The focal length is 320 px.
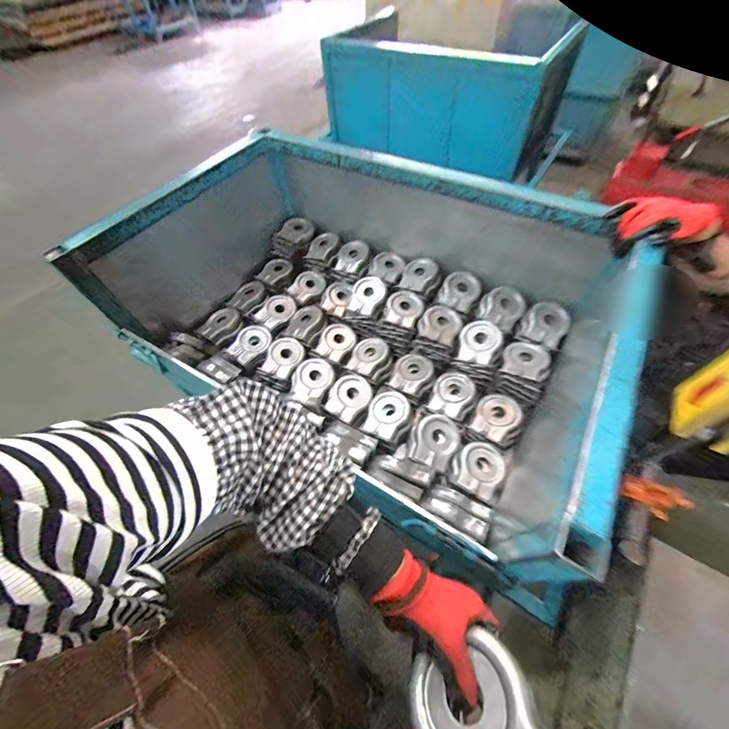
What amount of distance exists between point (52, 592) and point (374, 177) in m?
0.911

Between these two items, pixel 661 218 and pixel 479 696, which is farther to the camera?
pixel 661 218

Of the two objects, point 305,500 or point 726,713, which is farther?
point 726,713

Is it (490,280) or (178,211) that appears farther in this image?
(490,280)

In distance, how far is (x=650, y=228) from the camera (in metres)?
0.564

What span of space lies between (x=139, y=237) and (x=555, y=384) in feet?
3.330

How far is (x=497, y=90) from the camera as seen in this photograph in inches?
50.88

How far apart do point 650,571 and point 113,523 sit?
22.41 inches

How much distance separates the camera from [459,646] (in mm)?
279

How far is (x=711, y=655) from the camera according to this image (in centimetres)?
35.7

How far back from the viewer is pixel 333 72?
1543 millimetres

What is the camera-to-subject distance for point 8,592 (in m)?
0.124

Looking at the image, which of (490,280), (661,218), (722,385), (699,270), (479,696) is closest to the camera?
(479,696)

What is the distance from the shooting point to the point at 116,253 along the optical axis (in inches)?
28.96

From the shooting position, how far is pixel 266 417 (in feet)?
0.980

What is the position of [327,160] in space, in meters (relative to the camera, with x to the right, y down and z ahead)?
(-0.100, -0.542, 0.862)

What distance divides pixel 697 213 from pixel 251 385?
786mm

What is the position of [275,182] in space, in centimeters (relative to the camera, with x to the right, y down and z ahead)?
(-27.2, -55.2, 98.5)

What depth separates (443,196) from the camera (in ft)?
2.566

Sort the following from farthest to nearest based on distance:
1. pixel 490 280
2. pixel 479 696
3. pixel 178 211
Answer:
pixel 490 280
pixel 178 211
pixel 479 696

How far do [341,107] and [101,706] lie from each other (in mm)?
2039

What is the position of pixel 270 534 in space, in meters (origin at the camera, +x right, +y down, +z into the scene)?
(-0.086, 0.156, 0.296)

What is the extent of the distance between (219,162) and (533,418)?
989 mm
